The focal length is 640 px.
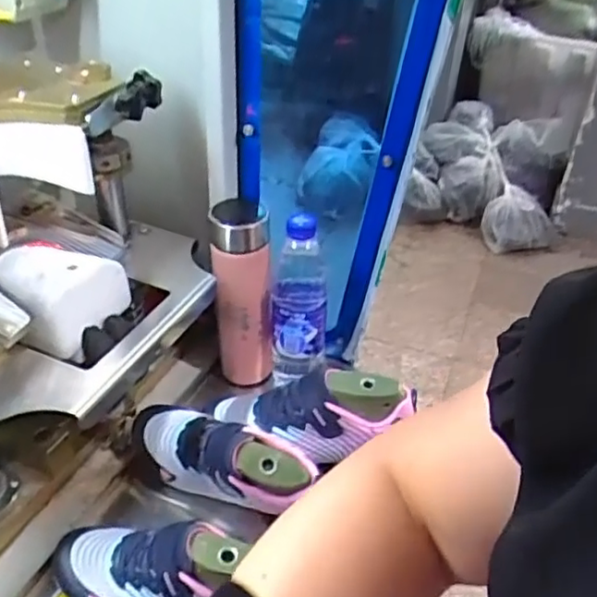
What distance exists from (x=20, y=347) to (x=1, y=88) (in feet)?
0.917

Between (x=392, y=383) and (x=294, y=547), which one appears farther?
(x=392, y=383)

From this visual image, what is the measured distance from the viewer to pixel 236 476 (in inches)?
23.25

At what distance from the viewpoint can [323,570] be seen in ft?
1.073

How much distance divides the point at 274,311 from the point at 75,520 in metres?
0.300

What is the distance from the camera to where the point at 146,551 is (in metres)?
0.542

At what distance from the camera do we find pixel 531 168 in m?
2.478

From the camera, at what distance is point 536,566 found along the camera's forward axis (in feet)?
0.773

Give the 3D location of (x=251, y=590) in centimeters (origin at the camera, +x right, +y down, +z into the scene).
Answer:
(-2.4, 14.9, 32.4)

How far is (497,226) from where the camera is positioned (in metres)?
2.505

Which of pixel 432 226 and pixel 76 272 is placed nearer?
pixel 76 272

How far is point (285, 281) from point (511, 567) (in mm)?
512

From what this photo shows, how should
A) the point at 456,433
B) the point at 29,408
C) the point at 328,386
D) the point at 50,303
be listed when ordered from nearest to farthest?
1. the point at 456,433
2. the point at 29,408
3. the point at 50,303
4. the point at 328,386

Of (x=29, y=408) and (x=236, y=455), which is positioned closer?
(x=29, y=408)

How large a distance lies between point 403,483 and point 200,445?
0.316 meters

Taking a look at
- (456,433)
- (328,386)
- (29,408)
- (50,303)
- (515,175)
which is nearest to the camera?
(456,433)

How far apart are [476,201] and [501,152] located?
0.208 metres

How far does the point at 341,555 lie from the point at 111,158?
467 mm

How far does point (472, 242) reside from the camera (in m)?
2.569

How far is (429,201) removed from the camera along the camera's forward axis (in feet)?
8.880

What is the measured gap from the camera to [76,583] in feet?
1.798

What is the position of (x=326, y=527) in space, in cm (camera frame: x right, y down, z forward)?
(1.5, 12.3, 34.3)

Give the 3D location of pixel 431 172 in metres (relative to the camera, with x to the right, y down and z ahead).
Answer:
(0.570, -0.542, 2.736)
